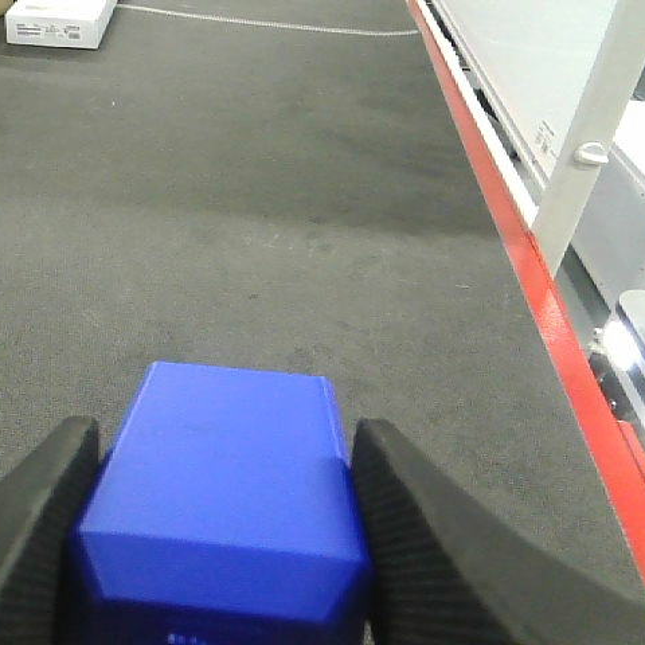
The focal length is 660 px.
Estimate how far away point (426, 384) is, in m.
0.483
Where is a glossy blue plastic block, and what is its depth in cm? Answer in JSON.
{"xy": [217, 536], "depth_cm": 9.1}
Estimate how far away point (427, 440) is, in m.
0.440
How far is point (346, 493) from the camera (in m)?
0.107
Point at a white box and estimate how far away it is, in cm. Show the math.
Pixel: (49, 23)
Edge pixels: (6, 24), (106, 24)
Size in pixels = 106 - 6 = 100 px
Actual size ≈ 15.3 cm
Depth = focal length · actual size / size in pixels = 660 · 15.3 / 100 = 101.0 cm
